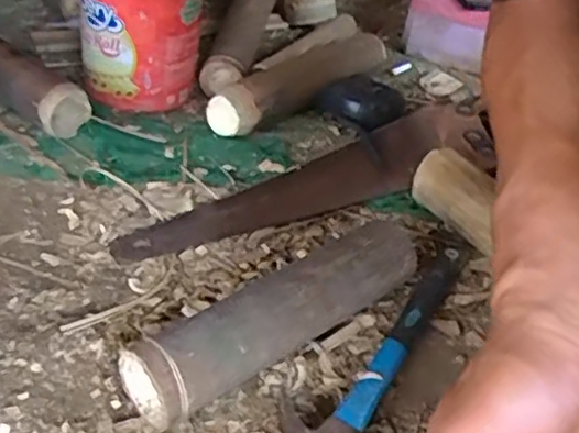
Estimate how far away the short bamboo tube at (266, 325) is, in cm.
54.7
